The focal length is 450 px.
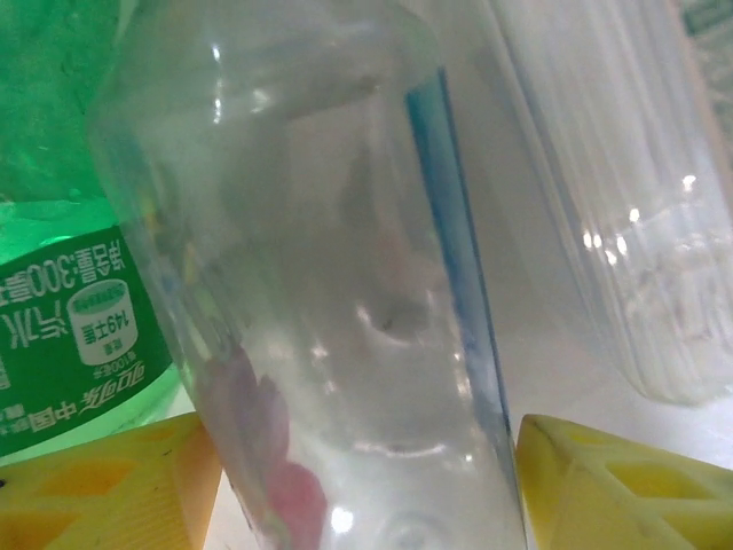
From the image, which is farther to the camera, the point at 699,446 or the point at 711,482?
the point at 699,446

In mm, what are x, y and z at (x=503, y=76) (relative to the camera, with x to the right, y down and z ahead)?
(32, -46, 103)

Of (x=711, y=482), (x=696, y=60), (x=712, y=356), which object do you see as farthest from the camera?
(x=712, y=356)

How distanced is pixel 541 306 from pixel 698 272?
0.136 feet

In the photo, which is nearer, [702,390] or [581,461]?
[581,461]

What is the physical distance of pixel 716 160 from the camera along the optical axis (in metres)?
0.108

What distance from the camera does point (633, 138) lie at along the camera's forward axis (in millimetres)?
107

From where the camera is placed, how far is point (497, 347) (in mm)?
123

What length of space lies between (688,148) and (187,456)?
0.423 feet

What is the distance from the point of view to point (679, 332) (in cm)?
12.2

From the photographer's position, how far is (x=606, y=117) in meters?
0.106

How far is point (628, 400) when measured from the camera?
0.129m

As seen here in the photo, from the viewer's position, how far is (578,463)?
0.230ft

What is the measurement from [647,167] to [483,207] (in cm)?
4.1

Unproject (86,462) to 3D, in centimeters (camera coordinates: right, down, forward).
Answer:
(-4.4, 3.0, 7.1)

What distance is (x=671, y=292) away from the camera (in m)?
0.119
